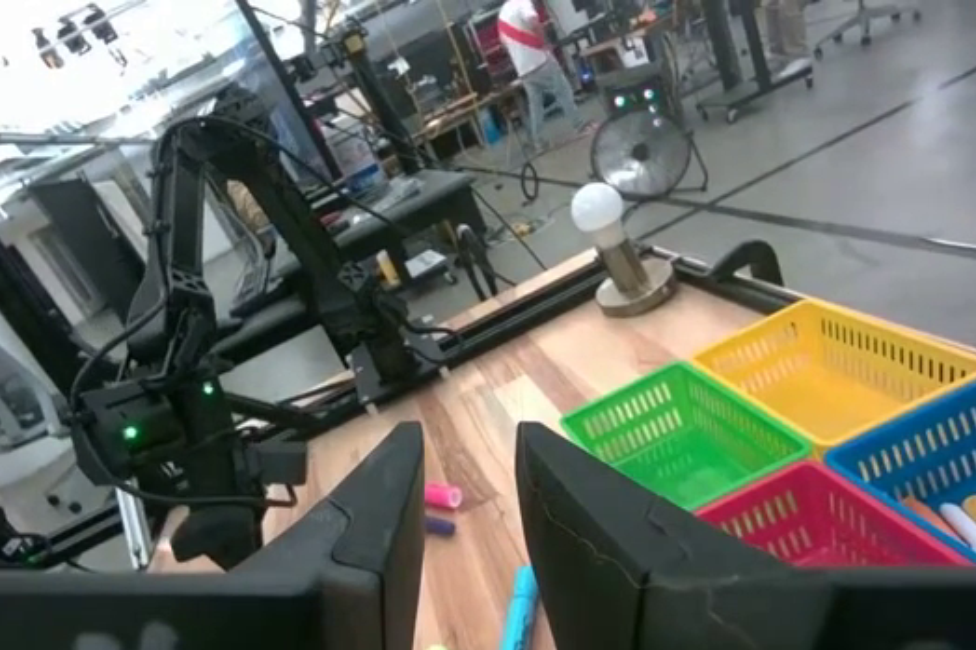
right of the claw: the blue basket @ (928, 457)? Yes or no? yes
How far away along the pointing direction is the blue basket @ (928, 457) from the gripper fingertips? About 0.207 metres along the axis.
